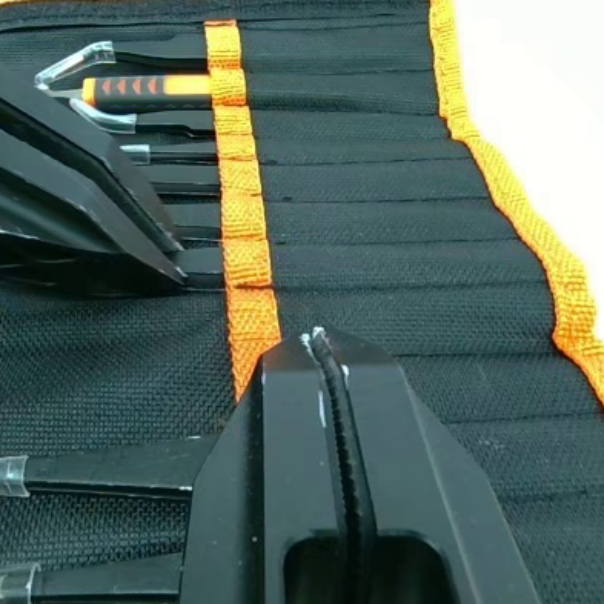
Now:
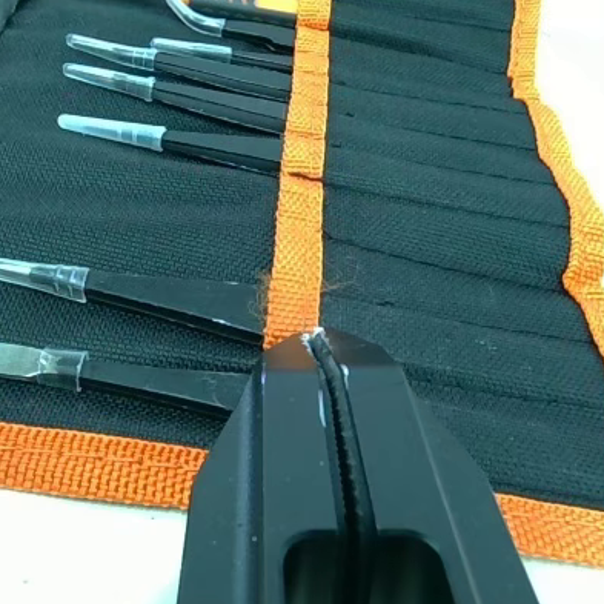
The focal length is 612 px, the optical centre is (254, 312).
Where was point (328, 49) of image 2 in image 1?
[250, 126]
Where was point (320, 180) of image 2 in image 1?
[271, 287]
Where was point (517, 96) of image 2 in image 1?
[455, 136]
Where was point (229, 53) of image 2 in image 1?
[147, 150]
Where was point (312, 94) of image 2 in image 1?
[244, 184]
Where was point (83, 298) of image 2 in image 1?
[26, 492]
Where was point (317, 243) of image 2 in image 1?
hidden
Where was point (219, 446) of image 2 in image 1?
on the gripper
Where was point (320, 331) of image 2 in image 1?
on the gripper
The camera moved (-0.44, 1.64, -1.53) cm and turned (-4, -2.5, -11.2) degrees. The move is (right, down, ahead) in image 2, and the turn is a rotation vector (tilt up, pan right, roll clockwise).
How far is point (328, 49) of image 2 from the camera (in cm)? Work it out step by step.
Match in image 1: (250, 126)
Lens distortion: small
Without the rotation = (250, 126) rotated by (4, 2.5, 11.2) degrees = (318, 84)
Shift in y = 84 − 49 = 35 px
Pixels from centre = 84 − 312 = -228 px
Depth = (focal length × move down − pixels from centre × move ahead) ÷ shift = (612 × 1.64 − (-228) × (-1.53)) ÷ 35 = (1003.68 − 348.84) ÷ 35 = 654.84 ÷ 35 = 18.7 cm
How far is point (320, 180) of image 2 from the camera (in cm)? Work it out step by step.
Match in image 1: (271, 287)
Lens distortion: small
Without the rotation = (271, 287) rotated by (4, 2.5, 11.2) degrees = (307, 251)
Shift in y = 251 − 180 = 71 px
Pixels from centre = 251 − 312 = -61 px
Depth = (focal length × move down − pixels from centre × move ahead) ÷ shift = (612 × 1.64 − (-61) × (-1.53)) ÷ 71 = (1003.68 − 93.33) ÷ 71 = 910.35 ÷ 71 = 12.8 cm
